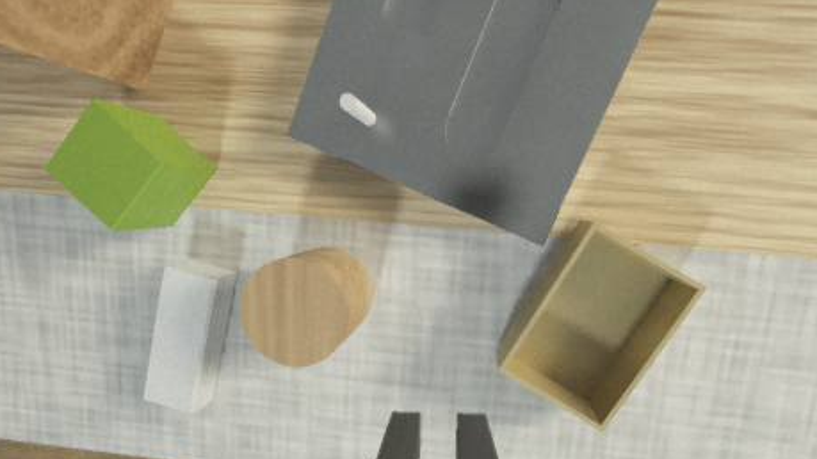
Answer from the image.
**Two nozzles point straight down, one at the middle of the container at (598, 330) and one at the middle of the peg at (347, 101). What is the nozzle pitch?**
12.0 cm

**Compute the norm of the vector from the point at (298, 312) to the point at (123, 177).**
8.2 cm

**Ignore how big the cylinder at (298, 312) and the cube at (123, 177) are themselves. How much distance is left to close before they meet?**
5.1 cm

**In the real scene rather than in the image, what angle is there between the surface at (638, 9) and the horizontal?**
0 deg

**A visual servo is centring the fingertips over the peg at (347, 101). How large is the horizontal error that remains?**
10.0 cm

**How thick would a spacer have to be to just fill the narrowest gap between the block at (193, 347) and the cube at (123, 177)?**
1.5 cm

